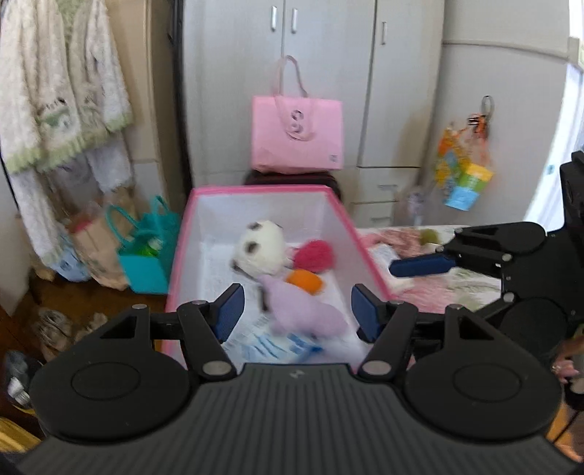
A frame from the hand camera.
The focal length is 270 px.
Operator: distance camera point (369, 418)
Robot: 0.042 m
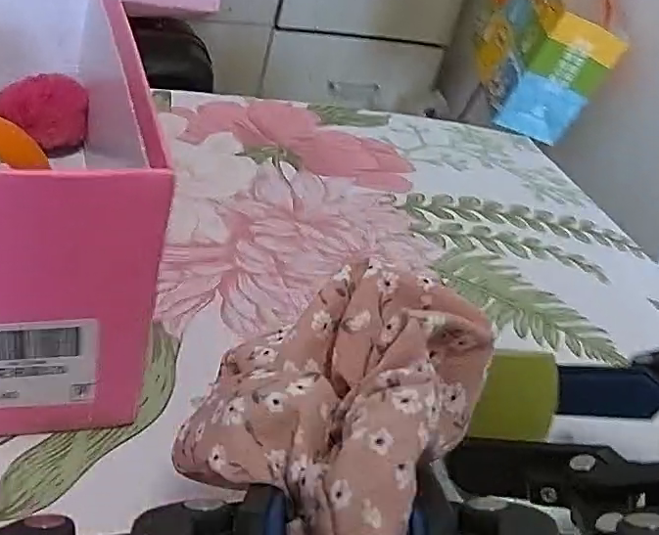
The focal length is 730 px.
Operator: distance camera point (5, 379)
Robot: 0.228 m
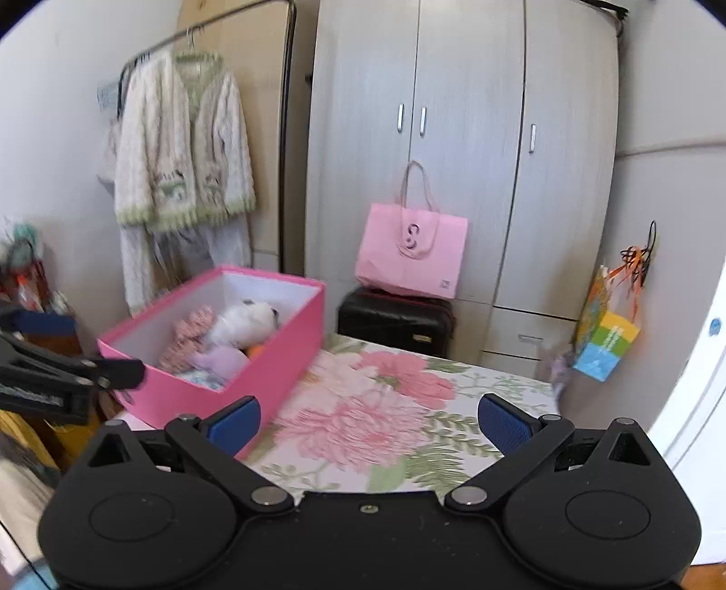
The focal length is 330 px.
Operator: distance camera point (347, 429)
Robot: 0.405 m
